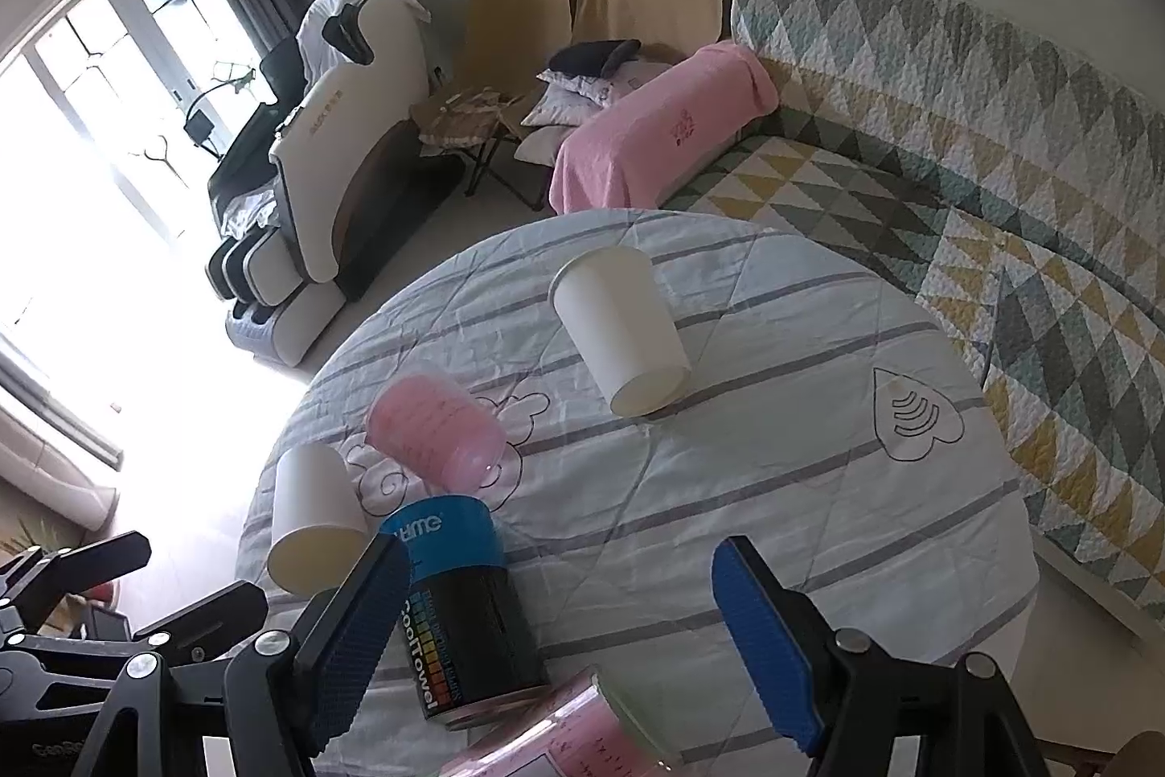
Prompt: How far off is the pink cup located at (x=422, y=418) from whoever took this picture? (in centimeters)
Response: Around 27.8 cm.

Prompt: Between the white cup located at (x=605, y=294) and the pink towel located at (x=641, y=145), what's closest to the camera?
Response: Should be the white cup.

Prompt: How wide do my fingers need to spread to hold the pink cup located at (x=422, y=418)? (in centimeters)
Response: 5.8 cm, roughly.

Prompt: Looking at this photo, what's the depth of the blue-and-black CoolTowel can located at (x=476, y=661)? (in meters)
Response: Estimated at 0.195 m.

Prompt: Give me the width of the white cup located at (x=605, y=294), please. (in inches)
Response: Probably around 2.3 in.

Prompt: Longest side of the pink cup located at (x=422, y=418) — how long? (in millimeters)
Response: About 82 mm.

